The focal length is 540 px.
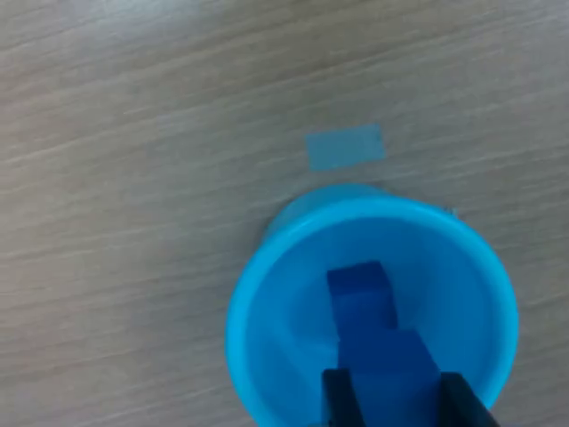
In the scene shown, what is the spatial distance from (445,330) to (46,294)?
0.181 metres

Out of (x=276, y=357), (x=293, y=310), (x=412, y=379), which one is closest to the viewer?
(x=412, y=379)

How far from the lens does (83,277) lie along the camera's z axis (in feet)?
0.835

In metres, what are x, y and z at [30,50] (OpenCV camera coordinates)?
(-0.106, -0.069, 0.229)

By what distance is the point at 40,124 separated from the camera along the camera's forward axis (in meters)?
0.237

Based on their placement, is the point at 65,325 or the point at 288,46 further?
the point at 65,325

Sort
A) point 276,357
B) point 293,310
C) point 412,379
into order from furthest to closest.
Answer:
point 293,310 > point 276,357 > point 412,379

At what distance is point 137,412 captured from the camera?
273mm

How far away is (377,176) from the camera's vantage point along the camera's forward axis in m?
0.247

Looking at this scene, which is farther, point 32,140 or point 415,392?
point 32,140

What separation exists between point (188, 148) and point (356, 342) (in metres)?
0.120

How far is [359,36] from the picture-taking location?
0.760 ft

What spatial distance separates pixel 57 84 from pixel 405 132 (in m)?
0.152

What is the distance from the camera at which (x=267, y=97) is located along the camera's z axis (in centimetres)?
23.7

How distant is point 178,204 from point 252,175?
0.120ft

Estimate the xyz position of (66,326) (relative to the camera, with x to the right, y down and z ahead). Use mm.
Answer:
(-103, 53, 260)

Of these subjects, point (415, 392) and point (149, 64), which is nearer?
point (415, 392)

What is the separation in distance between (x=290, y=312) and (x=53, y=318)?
112 mm

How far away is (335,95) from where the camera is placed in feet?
0.779

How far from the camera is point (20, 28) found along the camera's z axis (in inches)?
8.95

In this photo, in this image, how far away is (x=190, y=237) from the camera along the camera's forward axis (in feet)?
0.825

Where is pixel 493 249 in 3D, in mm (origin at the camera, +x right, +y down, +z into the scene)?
(99, 16, 257)

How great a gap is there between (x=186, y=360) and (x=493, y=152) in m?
0.174
